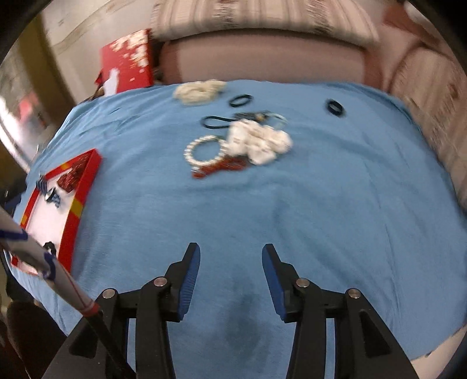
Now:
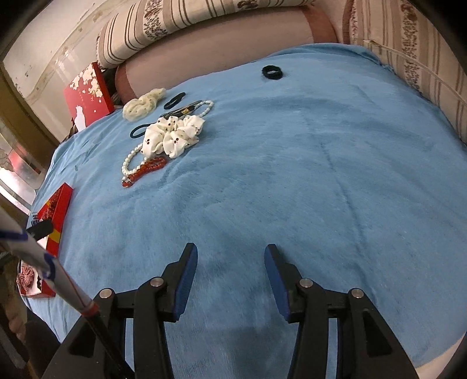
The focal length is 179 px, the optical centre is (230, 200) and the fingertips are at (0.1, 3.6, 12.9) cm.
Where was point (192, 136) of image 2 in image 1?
[281, 151]
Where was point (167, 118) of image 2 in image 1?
[249, 121]
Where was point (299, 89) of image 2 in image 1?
[359, 135]
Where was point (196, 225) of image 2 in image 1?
[295, 239]
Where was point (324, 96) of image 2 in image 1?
[377, 149]
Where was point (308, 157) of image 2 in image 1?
[368, 201]
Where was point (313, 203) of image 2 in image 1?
[372, 239]
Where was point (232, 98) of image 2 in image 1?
[301, 122]
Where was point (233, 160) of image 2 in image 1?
[316, 186]
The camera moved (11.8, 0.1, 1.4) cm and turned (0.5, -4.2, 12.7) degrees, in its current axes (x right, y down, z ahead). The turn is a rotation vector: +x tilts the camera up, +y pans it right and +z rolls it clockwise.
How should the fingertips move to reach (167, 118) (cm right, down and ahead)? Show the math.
In image 1: (249, 121)
Lens distortion: too large to triangulate
Depth: about 27.6 cm
Right of the camera: about -11.1 cm
Down from the camera: about -14.4 cm
Offset = (right, down, depth) - fingertips = (-11.1, -14.4, 27.6) - (0.1, 3.6, 12.9) = (-11.2, -18.0, 14.7) cm
If I closed now, would that point be between the fingertips? no
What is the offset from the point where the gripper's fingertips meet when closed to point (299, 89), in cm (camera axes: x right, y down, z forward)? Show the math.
In image 1: (359, 135)
Lens distortion: too large to triangulate
Depth: about 22.3 cm
Right of the camera: about 10.6 cm
Down from the camera: about -17.1 cm
Offset = (right, down, depth) - fingertips = (10.6, -17.1, 22.3) - (0.1, 3.6, 12.9) = (10.5, -20.7, 9.4) cm
If I closed now, would that point be between the fingertips? no
